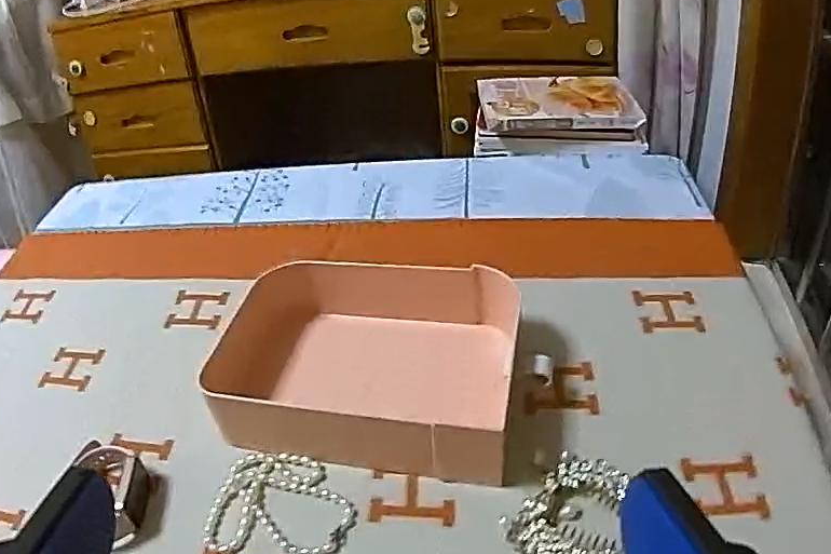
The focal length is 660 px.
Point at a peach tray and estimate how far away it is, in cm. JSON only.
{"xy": [344, 364], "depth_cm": 42.9}
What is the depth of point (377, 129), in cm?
156.7
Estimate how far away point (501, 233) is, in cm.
52.5
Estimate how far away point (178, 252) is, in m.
0.564
